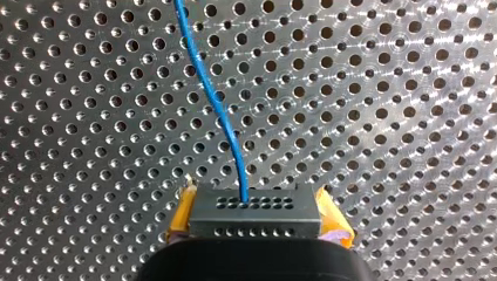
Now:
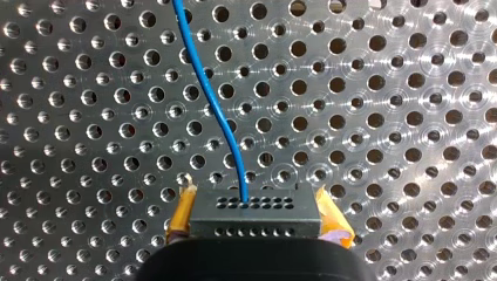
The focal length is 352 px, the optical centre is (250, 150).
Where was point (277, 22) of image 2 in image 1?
out of view
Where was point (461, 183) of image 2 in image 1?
[390, 109]
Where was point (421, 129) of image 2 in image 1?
[360, 68]
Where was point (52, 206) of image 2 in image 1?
[79, 136]
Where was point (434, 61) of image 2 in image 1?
[369, 15]
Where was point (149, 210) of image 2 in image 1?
[156, 137]
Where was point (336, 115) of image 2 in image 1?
[298, 59]
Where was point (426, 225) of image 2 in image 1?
[365, 142]
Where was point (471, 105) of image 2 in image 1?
[397, 49]
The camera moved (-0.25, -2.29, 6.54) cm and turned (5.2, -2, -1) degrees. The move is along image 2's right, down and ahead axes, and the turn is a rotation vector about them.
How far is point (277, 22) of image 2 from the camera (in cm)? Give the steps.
Match in image 1: out of view, so can't triangulate
Depth by eye ~ 18.6 cm
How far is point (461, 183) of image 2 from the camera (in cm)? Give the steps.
Match in image 1: (390, 109)
Lens distortion: small
Corrected for the turn = (390, 109) rotated by (-5.2, 2, 1) degrees = (404, 143)
Parallax in x = 404 - 461 = -57 px
Pixels from centre = 404 - 250 = 154 px
Depth = (focal length * move right - pixels from centre * move ahead) / parallax = (352 * (-0.25) - 154 * 6.54) / (-57) = (-88 - 1007.16) / (-57) = -1095.16 / (-57) = 19.2 cm
